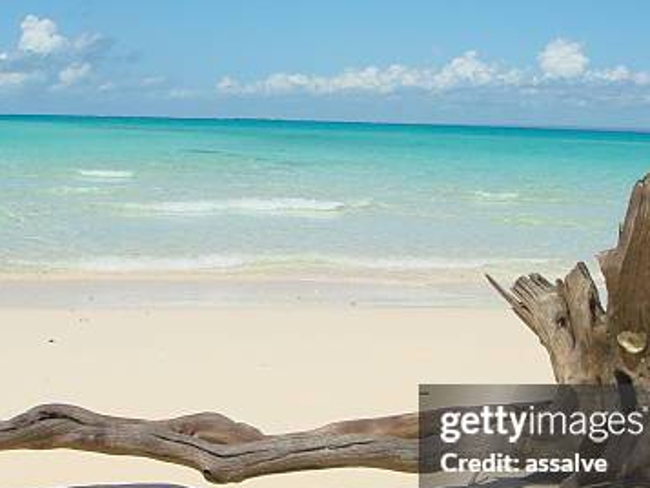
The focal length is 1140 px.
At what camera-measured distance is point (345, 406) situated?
6832 mm

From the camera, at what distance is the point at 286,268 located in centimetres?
1447

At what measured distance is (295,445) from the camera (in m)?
4.71

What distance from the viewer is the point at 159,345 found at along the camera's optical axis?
28.3ft

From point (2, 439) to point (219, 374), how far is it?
302 centimetres

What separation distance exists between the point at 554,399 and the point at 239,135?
6054cm

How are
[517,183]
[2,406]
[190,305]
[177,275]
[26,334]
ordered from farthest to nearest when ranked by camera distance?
[517,183] → [177,275] → [190,305] → [26,334] → [2,406]

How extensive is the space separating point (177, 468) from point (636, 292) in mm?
2373

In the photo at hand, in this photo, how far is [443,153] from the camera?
4796cm

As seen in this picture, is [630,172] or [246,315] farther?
[630,172]

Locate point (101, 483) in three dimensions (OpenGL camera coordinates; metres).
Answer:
(-1.05, -1.12, -5.26)

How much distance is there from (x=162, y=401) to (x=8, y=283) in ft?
20.0

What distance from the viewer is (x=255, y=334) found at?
9.11m

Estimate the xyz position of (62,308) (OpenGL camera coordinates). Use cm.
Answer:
(-241, -59, -1042)

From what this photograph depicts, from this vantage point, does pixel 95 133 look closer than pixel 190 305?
No

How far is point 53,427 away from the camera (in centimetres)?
468

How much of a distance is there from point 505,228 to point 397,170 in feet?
52.6

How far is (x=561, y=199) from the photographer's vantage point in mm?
26708

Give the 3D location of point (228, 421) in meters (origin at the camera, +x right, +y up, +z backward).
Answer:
(-0.42, -0.77, -4.90)

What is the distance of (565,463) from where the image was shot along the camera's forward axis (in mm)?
4899

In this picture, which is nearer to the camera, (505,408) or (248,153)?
(505,408)

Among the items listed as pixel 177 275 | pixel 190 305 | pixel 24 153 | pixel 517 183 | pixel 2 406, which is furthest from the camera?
pixel 24 153

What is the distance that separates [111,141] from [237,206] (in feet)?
98.7
